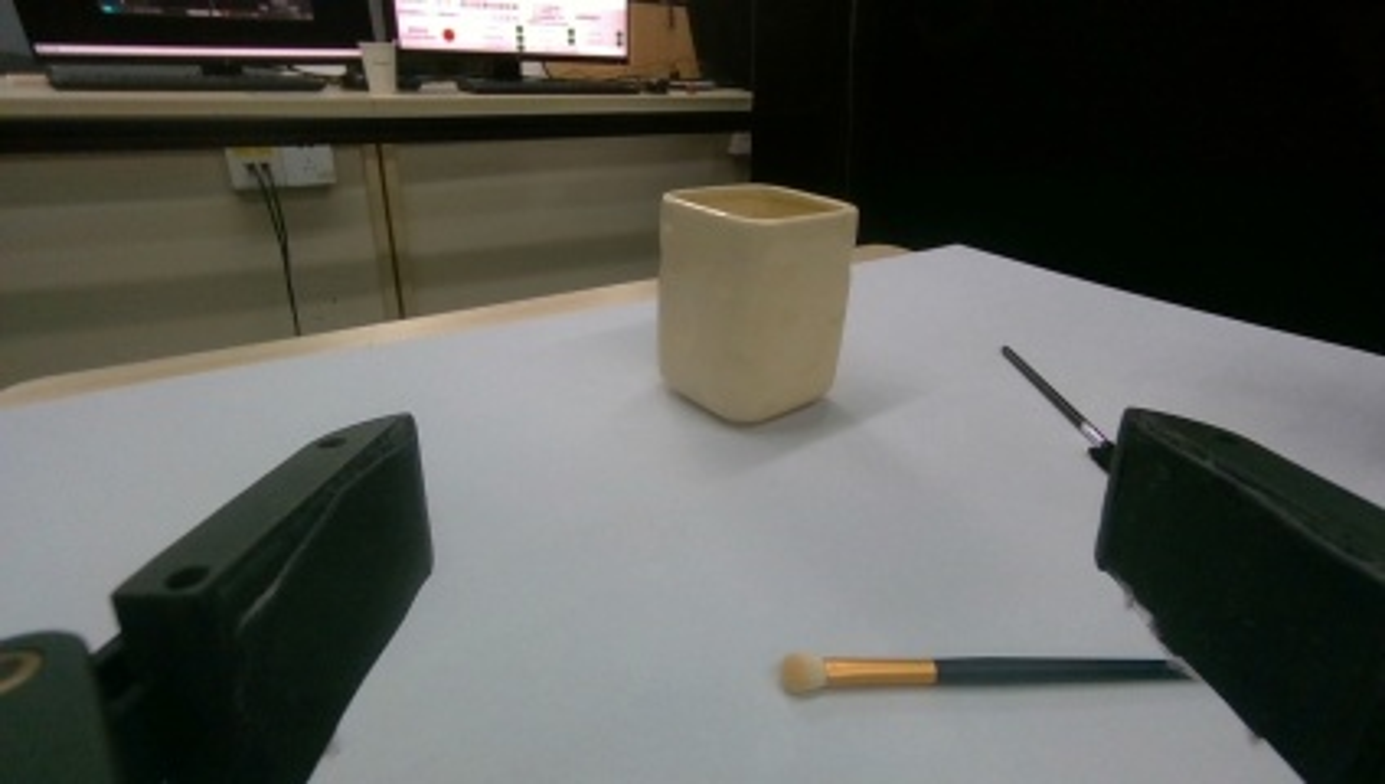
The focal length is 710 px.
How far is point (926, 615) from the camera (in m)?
0.26
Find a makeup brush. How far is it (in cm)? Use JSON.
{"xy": [811, 674], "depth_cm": 22.3}
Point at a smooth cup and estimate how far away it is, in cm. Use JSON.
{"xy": [756, 240], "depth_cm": 32.6}
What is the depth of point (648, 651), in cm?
23.6
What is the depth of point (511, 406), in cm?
38.9
